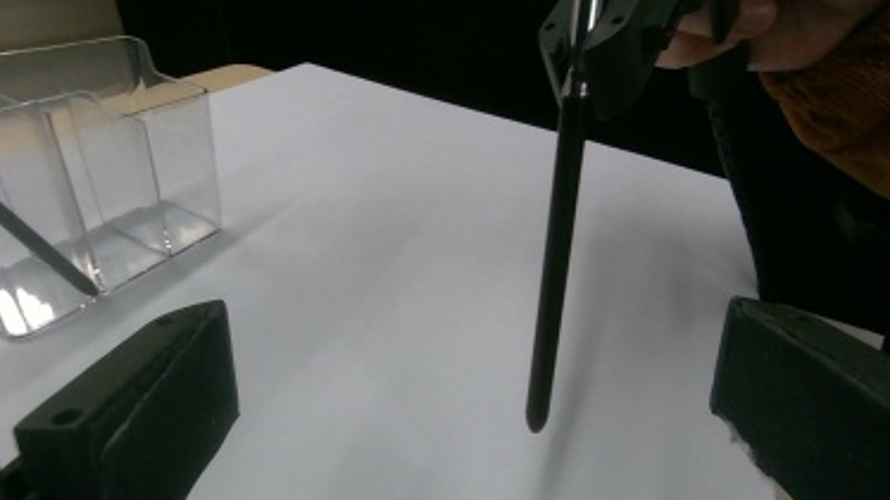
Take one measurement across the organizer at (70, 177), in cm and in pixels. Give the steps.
Actual span ≈ 12.5 cm
Edge pixels: (45, 47), (81, 309)
Apparent span = √((81 − 45)² + (309 − 47)²) = 264 px
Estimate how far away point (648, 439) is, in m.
0.231
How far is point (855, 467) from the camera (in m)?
0.063
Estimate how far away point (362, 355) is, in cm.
25.1
